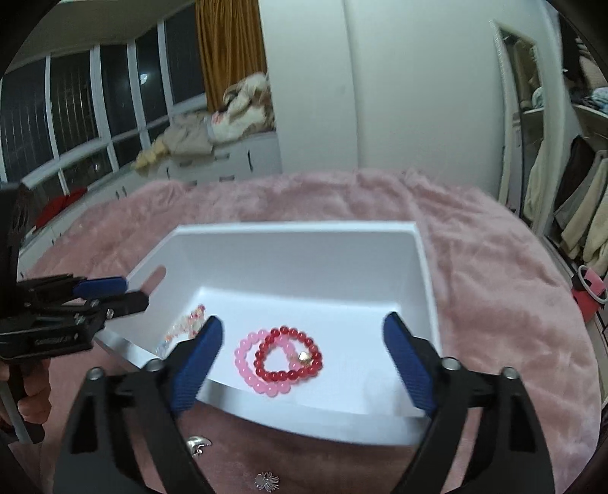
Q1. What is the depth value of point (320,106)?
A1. 89.9 cm

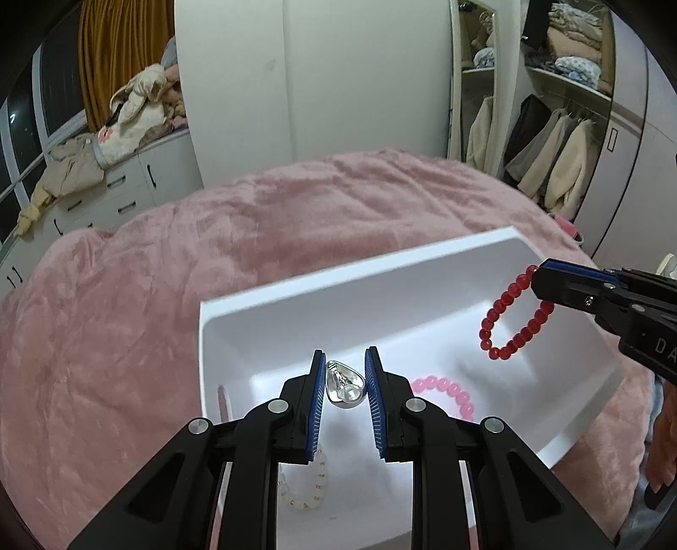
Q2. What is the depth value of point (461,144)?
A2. 170.7 cm

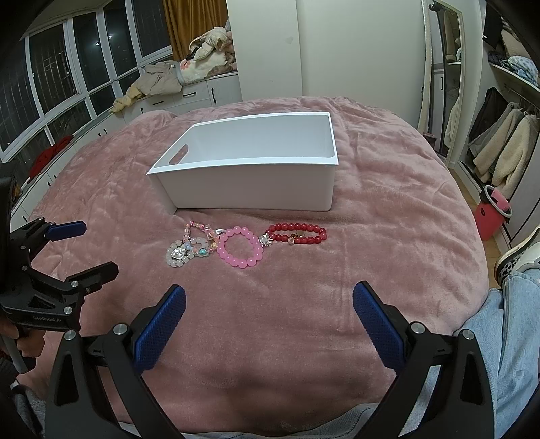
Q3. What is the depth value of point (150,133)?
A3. 62.5 cm

